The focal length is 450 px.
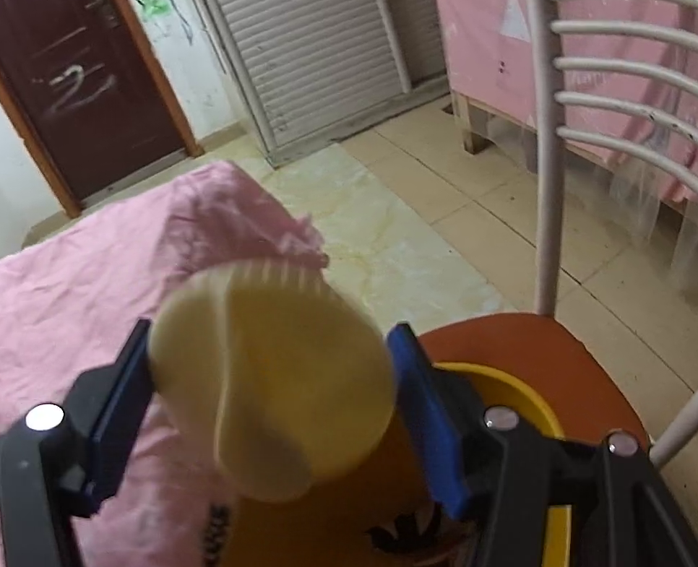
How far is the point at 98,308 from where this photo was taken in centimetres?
23.9

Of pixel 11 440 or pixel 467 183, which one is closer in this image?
pixel 11 440

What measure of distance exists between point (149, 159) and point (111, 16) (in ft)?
2.823

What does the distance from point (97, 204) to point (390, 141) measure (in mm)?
1683

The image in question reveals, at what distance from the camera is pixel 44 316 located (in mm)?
257

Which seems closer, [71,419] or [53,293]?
[71,419]

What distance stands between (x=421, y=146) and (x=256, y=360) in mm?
1803

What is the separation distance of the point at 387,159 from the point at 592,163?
872 mm

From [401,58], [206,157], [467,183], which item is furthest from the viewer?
[206,157]

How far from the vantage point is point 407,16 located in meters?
1.804

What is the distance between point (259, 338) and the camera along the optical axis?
3.70 inches

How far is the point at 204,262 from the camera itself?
0.267 metres

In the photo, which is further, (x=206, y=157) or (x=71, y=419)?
(x=206, y=157)

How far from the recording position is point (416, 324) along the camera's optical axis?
115.7 centimetres

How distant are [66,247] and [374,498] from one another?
366mm

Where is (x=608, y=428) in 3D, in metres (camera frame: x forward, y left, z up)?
(0.421, -0.296, -0.169)

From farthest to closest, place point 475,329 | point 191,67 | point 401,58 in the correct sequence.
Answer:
point 191,67, point 401,58, point 475,329

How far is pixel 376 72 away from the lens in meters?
1.872

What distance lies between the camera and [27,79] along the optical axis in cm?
172.5

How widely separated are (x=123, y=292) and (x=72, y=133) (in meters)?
2.394

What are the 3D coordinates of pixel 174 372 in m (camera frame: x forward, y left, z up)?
(0.096, 0.039, -0.021)

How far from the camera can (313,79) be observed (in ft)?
5.850

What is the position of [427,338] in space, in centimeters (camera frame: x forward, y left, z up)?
(59.5, -10.7, -7.5)
